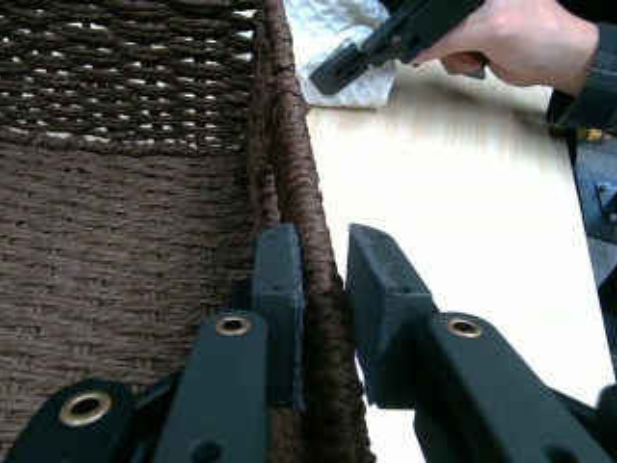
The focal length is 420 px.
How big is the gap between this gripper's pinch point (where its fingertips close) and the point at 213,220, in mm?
144

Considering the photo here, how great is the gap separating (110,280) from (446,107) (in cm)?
30.6

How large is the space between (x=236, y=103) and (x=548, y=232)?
230 mm

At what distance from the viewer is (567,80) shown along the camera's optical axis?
1.049ft

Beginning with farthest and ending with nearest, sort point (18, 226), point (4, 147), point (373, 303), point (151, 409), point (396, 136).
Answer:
point (396, 136), point (4, 147), point (18, 226), point (373, 303), point (151, 409)

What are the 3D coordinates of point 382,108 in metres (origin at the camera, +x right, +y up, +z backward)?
(0.062, 0.103, -0.354)

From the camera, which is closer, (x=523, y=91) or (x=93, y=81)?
(x=93, y=81)

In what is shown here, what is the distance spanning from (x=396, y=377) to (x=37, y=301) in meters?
0.195

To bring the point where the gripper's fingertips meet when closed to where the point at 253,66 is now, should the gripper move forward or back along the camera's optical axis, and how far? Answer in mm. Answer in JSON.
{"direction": "forward", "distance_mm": 111}

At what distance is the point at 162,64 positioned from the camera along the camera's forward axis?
0.227 metres

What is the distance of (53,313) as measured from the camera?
200 mm

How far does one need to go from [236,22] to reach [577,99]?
0.259 meters

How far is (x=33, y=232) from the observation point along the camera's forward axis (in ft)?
0.723

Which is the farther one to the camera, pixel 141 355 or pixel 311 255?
pixel 141 355

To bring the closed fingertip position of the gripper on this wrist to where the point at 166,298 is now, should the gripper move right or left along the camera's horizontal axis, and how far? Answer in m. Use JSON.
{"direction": "left", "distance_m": 0.077}

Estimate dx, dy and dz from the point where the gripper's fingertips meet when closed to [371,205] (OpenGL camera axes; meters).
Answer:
(0.039, 0.025, -0.171)

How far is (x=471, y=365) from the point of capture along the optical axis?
0.062m

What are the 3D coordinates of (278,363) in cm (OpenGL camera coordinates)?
(-0.6, -2.5, -7.9)

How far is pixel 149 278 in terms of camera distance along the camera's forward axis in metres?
0.219

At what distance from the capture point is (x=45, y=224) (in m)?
0.224

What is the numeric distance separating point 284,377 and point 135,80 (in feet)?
0.698

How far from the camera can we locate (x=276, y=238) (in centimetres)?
10.0

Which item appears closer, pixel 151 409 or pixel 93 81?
pixel 151 409

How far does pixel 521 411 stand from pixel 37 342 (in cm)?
20.9

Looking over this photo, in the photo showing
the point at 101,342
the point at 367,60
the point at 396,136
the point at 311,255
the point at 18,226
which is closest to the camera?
the point at 311,255

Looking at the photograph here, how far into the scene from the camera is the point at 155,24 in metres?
0.212

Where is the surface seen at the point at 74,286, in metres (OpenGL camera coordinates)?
(-0.121, -0.028, -0.209)
